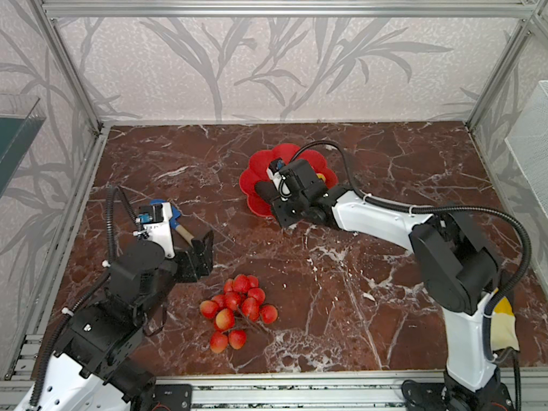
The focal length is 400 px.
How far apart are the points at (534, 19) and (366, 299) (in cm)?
78.9
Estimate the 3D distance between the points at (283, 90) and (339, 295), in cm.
60.6
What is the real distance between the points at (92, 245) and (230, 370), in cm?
45.4
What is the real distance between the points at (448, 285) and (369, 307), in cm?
38.7
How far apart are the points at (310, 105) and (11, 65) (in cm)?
79.0
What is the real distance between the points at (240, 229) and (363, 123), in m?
0.533
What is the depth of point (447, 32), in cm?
104.9
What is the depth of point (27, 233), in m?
0.940
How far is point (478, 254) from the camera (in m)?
0.547
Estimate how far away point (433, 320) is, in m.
0.864
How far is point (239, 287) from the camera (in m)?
0.853
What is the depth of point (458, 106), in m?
1.242
